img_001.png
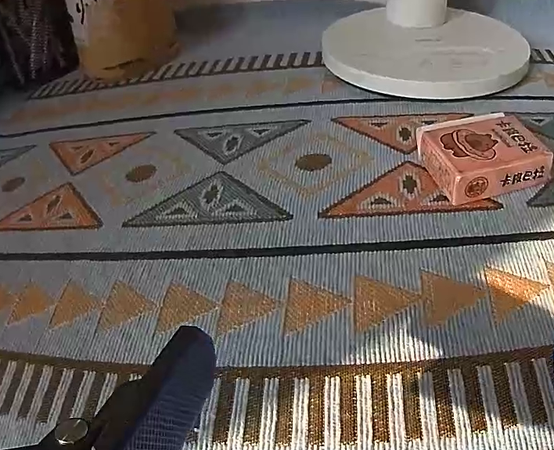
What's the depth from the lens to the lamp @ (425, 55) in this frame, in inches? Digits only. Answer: 11.9
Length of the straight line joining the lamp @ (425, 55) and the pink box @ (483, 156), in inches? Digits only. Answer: 5.0
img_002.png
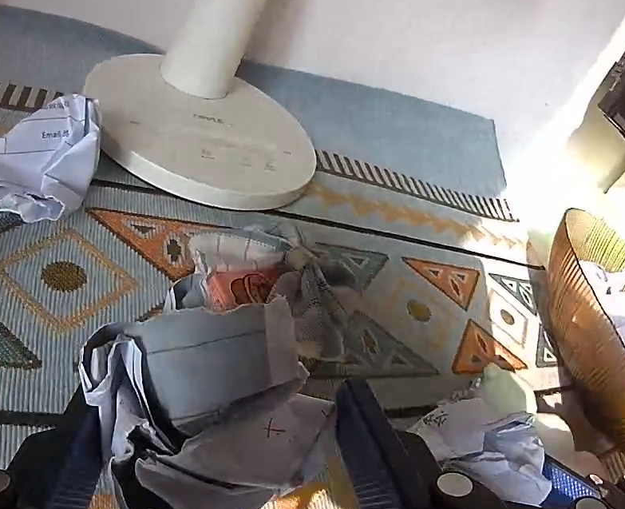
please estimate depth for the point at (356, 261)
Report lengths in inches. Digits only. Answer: 11.5
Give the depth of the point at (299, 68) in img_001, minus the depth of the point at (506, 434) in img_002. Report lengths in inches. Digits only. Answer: 7.3
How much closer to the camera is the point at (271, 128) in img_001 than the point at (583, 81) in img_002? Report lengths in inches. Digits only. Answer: 9.0
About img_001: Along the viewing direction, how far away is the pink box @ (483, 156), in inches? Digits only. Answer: 8.2
